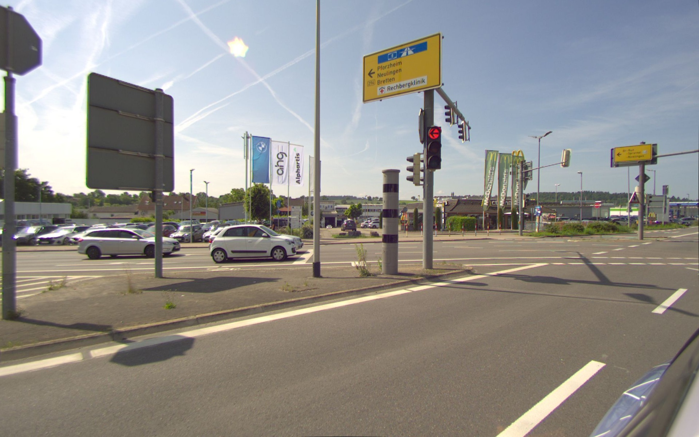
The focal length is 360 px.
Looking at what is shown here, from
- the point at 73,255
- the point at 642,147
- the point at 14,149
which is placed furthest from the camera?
the point at 642,147

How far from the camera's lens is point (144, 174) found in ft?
33.3

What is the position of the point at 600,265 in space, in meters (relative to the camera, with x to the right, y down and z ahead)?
(7.85, 1.51, 11.12)

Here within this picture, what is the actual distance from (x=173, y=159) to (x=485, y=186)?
37621mm

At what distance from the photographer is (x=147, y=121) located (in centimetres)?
1019

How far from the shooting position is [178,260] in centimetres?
1635

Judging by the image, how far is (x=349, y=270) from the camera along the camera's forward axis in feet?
34.7

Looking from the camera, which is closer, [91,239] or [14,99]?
[14,99]

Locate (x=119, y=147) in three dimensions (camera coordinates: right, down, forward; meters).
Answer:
(-5.95, -1.70, 9.55)

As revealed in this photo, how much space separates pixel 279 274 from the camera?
9.74 metres

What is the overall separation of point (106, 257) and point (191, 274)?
11.2m

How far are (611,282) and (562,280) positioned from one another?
0.97 m

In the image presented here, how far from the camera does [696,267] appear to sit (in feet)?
34.6

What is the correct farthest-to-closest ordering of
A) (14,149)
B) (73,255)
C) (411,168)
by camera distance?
(73,255) → (411,168) → (14,149)

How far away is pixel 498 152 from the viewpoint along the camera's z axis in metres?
41.0

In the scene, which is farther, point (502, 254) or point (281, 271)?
point (502, 254)

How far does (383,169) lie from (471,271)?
11.8 ft

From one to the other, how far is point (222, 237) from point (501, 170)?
37570 mm

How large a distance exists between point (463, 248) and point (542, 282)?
411 inches

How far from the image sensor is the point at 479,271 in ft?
32.2

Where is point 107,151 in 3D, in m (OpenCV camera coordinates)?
(-6.13, -1.56, 9.33)

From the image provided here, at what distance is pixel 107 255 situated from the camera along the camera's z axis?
18154 millimetres

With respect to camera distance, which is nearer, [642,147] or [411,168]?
[411,168]
